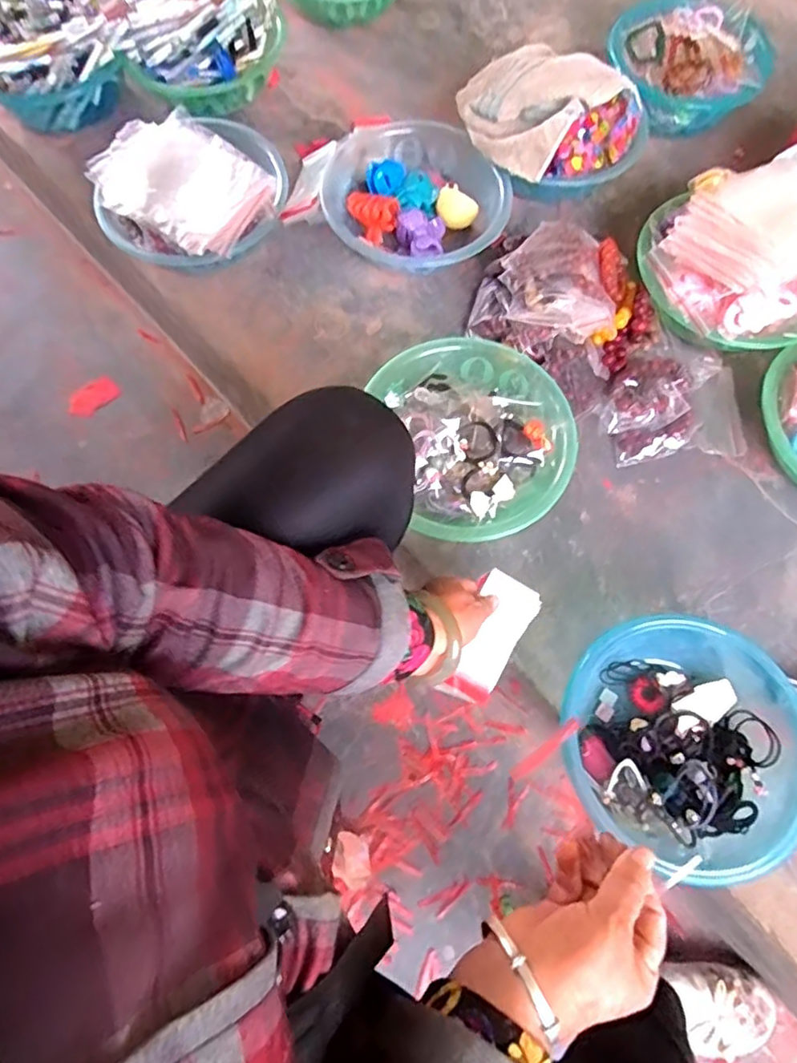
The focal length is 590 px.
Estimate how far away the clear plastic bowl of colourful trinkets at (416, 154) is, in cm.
78.1
